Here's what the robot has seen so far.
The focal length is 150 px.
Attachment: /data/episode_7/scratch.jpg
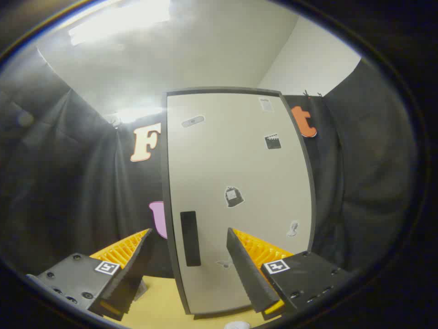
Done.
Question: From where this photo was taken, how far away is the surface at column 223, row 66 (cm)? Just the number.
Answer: 144.2

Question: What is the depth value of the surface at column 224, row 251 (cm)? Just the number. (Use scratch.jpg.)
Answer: 26.3

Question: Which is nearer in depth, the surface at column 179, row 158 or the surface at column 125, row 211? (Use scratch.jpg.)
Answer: surface at column 179, row 158

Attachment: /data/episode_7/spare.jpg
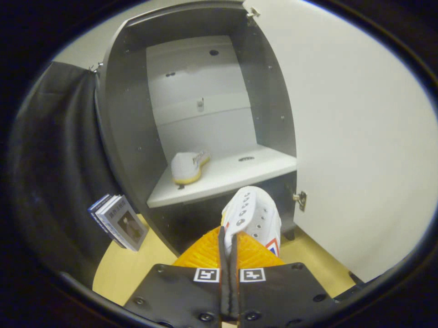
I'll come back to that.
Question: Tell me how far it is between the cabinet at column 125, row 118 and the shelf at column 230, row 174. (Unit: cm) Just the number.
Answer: 26.0

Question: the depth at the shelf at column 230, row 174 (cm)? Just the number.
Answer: 31.4

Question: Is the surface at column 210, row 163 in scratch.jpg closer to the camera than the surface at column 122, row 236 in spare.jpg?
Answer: Yes

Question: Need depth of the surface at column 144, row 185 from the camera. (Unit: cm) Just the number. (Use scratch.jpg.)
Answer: 87.3

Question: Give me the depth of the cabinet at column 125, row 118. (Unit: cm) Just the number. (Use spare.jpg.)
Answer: 24.4

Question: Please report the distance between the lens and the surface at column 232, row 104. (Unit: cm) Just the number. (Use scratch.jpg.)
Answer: 37.8

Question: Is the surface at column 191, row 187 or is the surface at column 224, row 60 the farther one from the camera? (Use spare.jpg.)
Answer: surface at column 224, row 60

